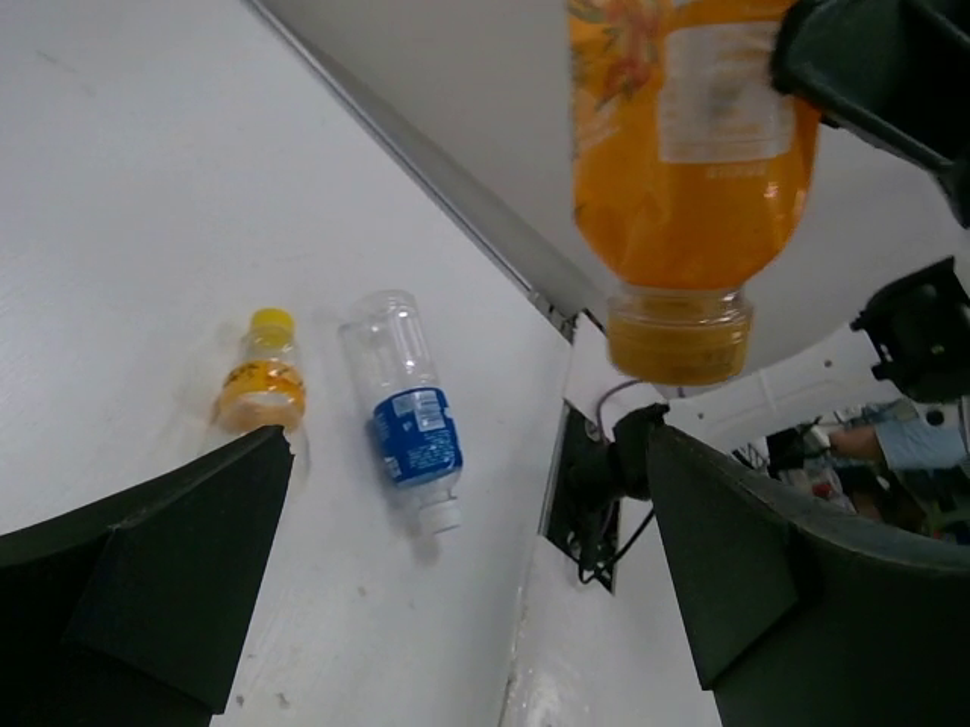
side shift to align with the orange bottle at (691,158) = 49 mm right
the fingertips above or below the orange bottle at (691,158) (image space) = below
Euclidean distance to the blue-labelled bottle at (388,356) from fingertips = 360 mm
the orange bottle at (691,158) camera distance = 127 mm
